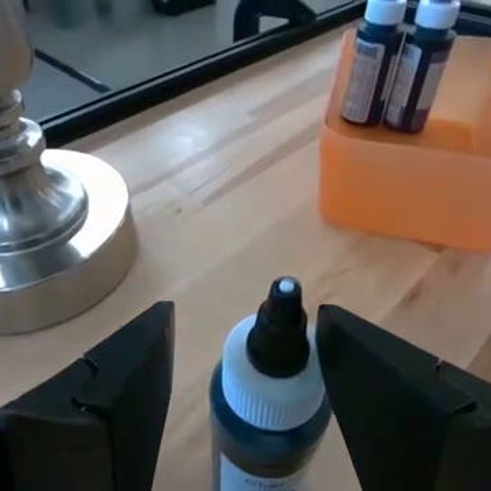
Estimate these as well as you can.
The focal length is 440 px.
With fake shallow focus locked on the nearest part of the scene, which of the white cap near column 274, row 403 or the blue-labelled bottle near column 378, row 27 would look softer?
the blue-labelled bottle
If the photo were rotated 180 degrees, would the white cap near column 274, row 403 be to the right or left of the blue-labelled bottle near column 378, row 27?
right
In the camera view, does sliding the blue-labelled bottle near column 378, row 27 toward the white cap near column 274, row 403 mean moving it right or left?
left
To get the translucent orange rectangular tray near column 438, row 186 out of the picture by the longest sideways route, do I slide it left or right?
left
